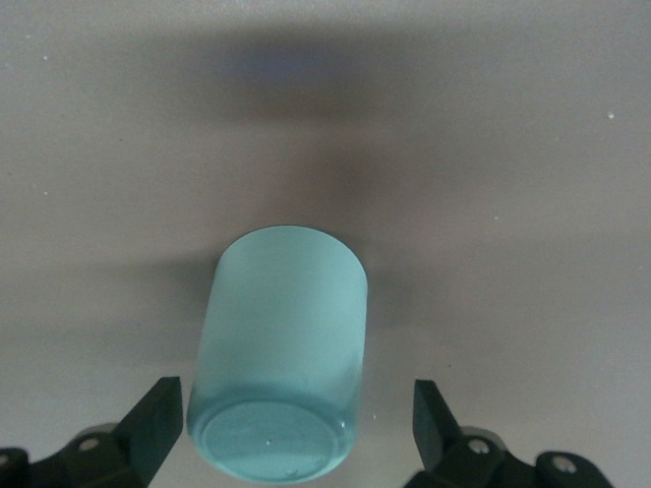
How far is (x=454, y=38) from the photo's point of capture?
0.14 meters

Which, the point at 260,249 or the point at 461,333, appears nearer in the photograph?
the point at 260,249

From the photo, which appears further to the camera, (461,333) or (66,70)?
(461,333)

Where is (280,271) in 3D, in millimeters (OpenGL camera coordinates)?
(-19, -11, -159)

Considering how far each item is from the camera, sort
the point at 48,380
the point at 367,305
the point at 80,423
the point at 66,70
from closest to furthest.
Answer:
the point at 66,70
the point at 367,305
the point at 48,380
the point at 80,423

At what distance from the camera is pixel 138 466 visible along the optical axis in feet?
0.38

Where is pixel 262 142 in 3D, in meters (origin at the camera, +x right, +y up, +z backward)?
(-0.026, 0.042, -0.160)

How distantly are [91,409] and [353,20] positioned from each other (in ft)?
0.86

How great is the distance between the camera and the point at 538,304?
203mm

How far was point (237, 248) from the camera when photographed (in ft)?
0.59

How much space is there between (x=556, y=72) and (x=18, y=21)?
196mm

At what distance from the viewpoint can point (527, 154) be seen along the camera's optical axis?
16.2 cm

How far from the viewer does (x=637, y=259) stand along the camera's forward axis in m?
0.19

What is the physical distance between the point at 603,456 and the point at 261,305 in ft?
0.92

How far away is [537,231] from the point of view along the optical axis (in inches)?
7.11

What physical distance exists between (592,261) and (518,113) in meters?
0.09

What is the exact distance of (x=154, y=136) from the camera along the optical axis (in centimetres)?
15.9

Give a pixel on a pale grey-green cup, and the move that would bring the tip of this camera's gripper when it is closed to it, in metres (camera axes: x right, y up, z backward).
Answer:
(279, 347), offset (-0.005, 0.027, 0.035)
